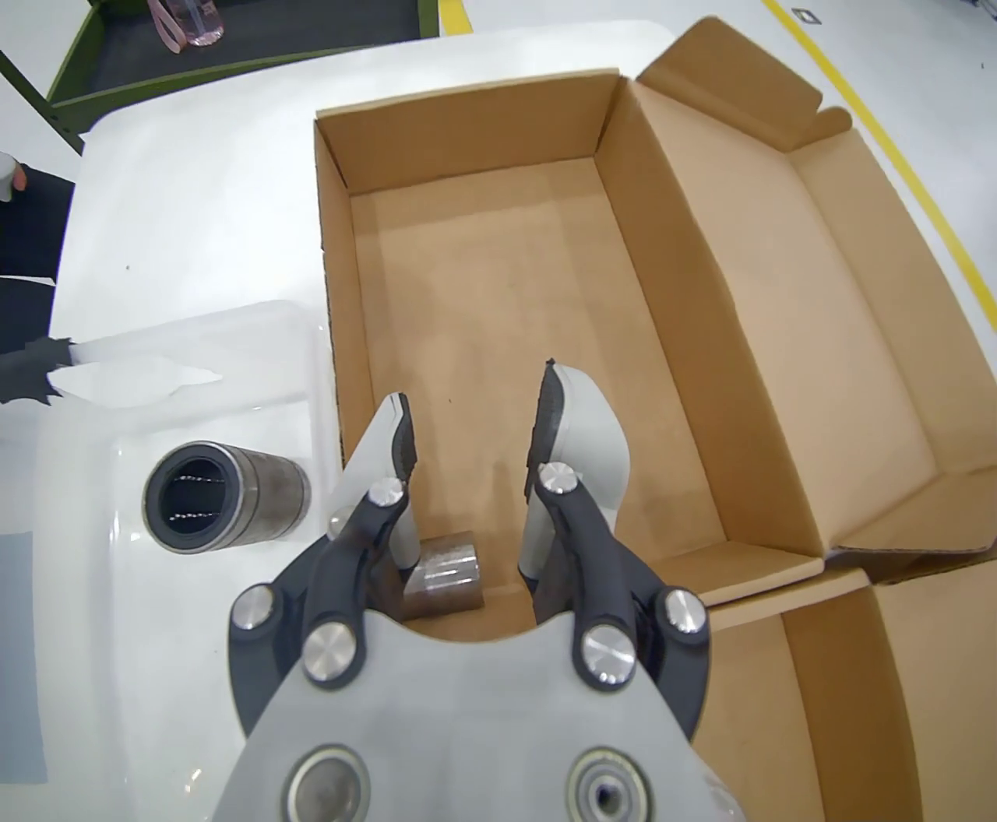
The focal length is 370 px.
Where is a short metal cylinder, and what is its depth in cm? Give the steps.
Location: (448, 572)
Edges: (434, 539), (444, 614)
Span in the image = √((444 − 434)² + (614 − 539)²) = 76 px
Physical span ≈ 3.7 cm
Distance = focal length × physical span ÷ span in the image = 370 × 3.7 ÷ 76 = 18.0 cm
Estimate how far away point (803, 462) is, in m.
0.169
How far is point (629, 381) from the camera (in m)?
0.245
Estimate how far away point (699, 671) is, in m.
0.060
